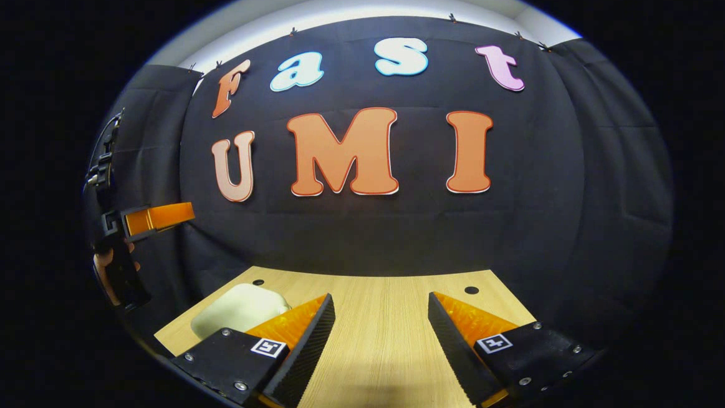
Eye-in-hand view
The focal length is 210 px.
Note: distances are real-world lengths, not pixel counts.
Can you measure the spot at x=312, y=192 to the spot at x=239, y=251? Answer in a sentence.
From the spot at x=312, y=192 to the spot at x=239, y=251 it is 518 mm.
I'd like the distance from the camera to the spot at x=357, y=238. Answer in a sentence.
The range from the camera to the spot at x=357, y=238 is 696 mm.
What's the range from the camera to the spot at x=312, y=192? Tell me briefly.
The depth of the spot at x=312, y=192 is 667 mm.
